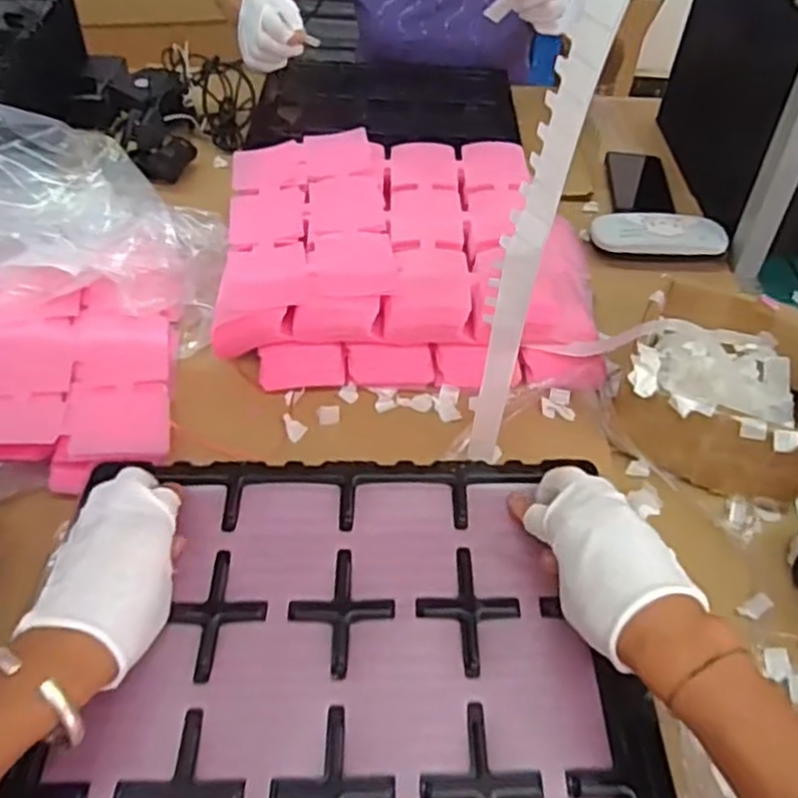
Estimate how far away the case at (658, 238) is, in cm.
87.5
